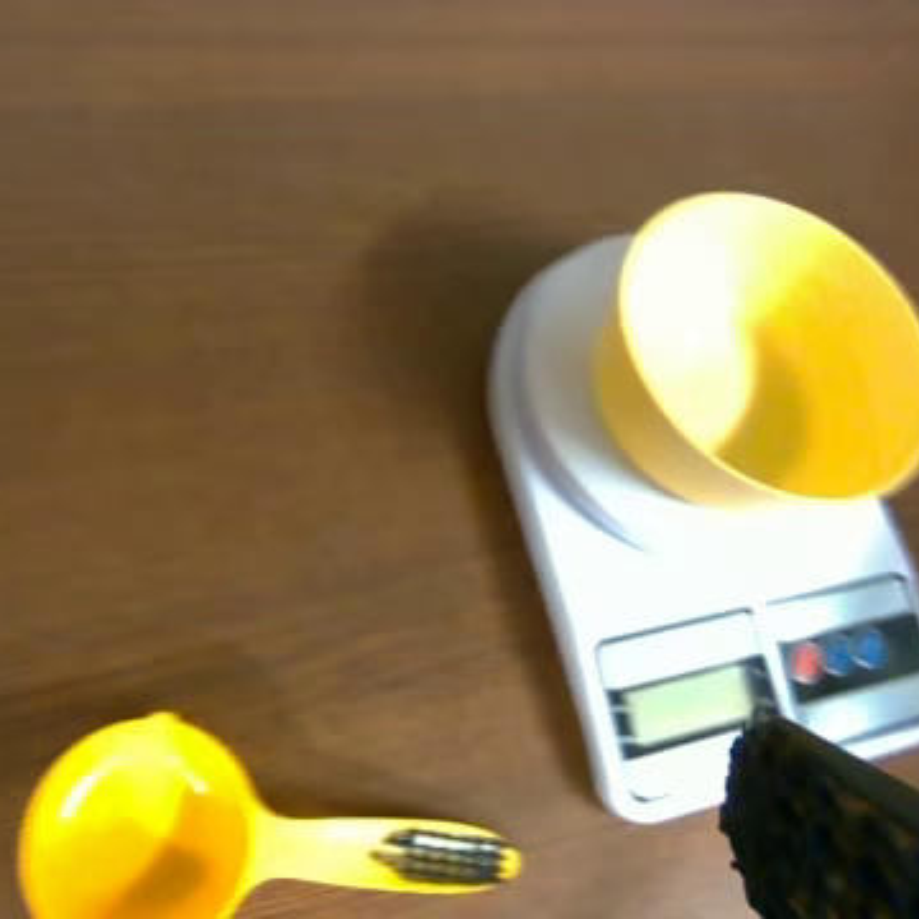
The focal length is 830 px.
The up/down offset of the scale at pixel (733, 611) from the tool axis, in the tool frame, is 113 millimetres down.
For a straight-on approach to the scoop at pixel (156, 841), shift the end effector 58 millimetres to the left and 134 millimetres down.
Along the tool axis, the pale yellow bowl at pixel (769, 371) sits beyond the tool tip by 239 millimetres.
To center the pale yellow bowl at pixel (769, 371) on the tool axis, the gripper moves 163 millimetres to the right and 40 millimetres down.
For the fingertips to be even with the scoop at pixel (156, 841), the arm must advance 97 millimetres.
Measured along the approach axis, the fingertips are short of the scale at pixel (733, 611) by 180 millimetres.
